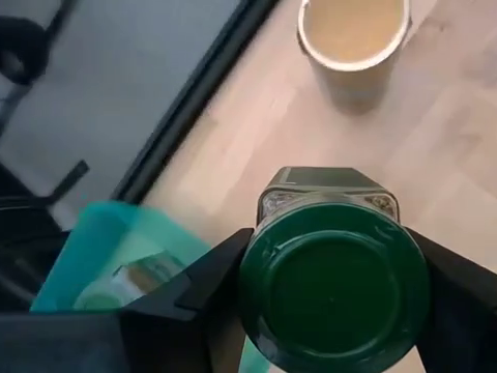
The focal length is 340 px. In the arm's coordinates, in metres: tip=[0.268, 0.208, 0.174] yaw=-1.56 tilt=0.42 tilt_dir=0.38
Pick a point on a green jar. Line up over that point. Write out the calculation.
Green jar: pixel (334, 282)
Spot straight below the gripper: (319, 248)
Gap right in the picture ≈ 0.006 m
Gap up in the picture ≈ -0.004 m
Picture right, in the arm's axes = (cos(yaw), sin(yaw)) = (cos(-1.56), sin(-1.56)) = (0.011, -1.000)
Picture up, in the arm's axes = (-sin(yaw), cos(yaw)) = (1.000, 0.011)
Move = gap right · picture right + gap up · picture up = 0.006 · (0.011, -1.000) + (-0.004) · (1.000, 0.011) = (-0.004, -0.006) m
Goal = tip + move = (0.268, 0.208) + (-0.004, -0.006) = (0.264, 0.202) m
Length of the move = √((-0.004)² + (-0.006)²) = 0.007 m
Lined up already (within 0.02 m)? 0.007 < 0.02, so yes
